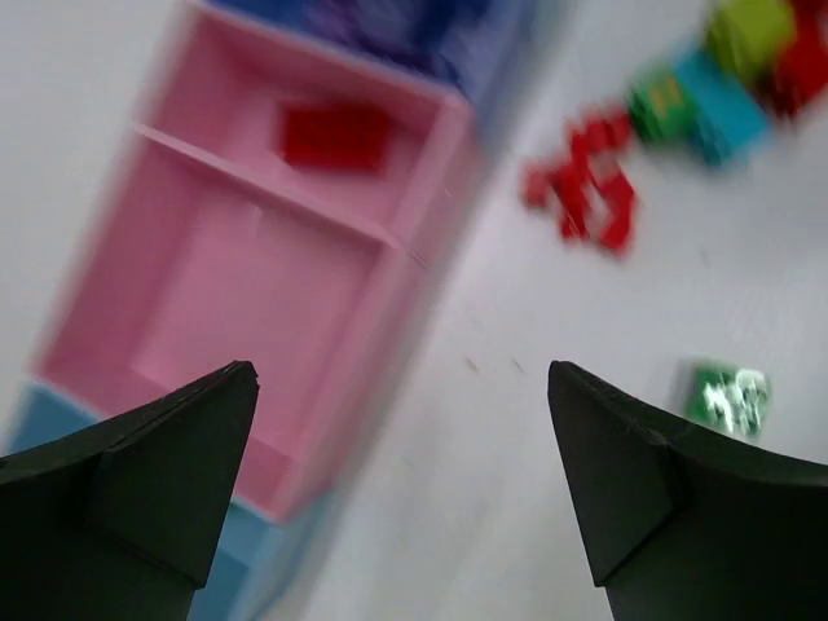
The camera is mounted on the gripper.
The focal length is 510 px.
[request] Image-space vertical direction needed to move the red lego at column 343, row 136 onto the wide pink tray at column 230, row 255: up or down?
[reply] Down.
[request] Is the red lego at column 343, row 136 too big across to fit between gripper fingers set to 3 inches? (Y/N)
[reply] N.
[request] Which way sideways should the wide pink tray at column 230, row 255 move so that it sits halfway across the photo horizontally?
[reply] Right.
